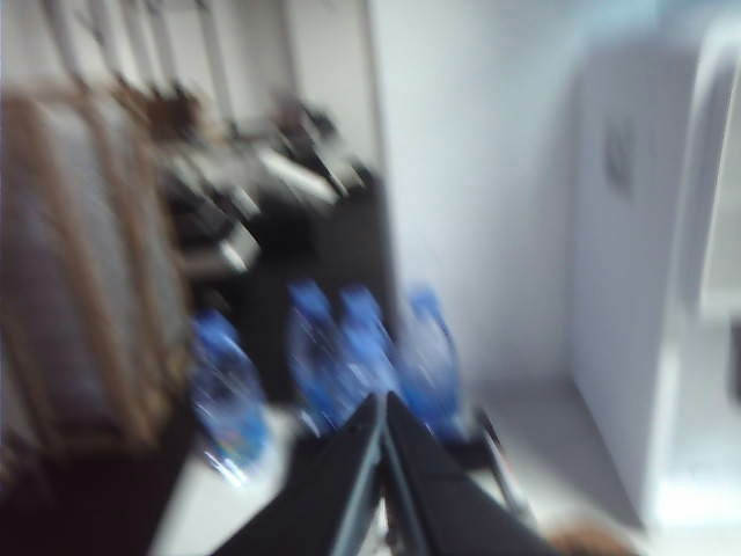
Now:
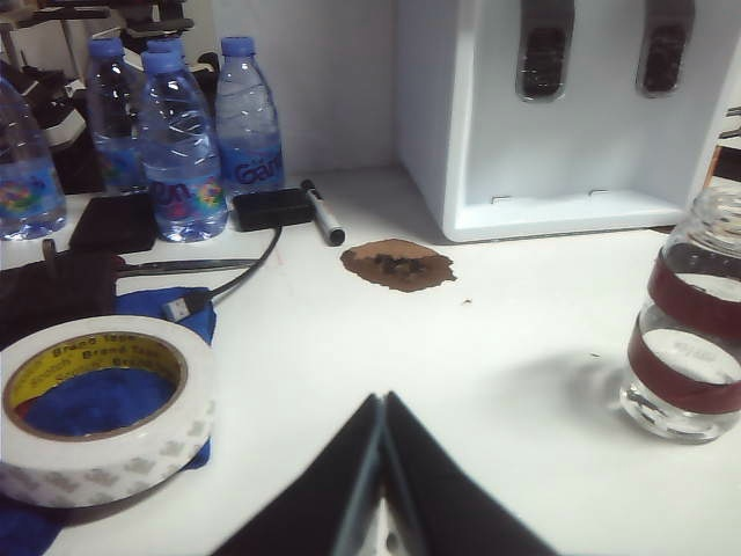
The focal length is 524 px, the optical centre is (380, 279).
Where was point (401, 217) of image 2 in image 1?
[584, 475]
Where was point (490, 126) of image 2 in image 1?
[691, 417]
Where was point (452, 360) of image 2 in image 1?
out of view
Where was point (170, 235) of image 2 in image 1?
hidden
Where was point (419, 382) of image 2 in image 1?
out of view
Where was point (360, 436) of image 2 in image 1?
on the gripper
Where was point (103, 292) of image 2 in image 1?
out of view
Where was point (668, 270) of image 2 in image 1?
out of view
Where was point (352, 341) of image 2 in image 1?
out of view
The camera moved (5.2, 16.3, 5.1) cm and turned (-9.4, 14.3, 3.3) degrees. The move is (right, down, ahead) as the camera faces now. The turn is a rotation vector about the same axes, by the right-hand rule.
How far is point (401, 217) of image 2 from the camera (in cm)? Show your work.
In image 1: (584, 475)
Lens distortion: small
With the camera's turn undone = (584, 475) rotated by (9.4, -14.3, -3.3) degrees = (446, 366)
Disparity in y = 366 - 217 = 149 px
Pixels from centre = 366 - 279 = 87 px
Depth = (focal length * move down - pixels from centre * move ahead) / disparity = (524 * 16.3 - 87 * 5.1) / 149 = (8541.2 - 443.7) / 149 = 8097.5 / 149 = 54.3 cm
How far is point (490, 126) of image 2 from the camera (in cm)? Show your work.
In image 1: (691, 417)
Lens distortion: small
With the camera's turn undone = (691, 417) rotated by (9.4, -14.3, -3.3) degrees = (533, 306)
Disparity in y = 306 - 126 = 180 px
Pixels from centre = 306 - 279 = 27 px
Depth = (focal length * move down - pixels from centre * move ahead) / disparity = (524 * 16.3 - 27 * 5.1) / 180 = (8541.2 - 137.7) / 180 = 8403.5 / 180 = 46.7 cm
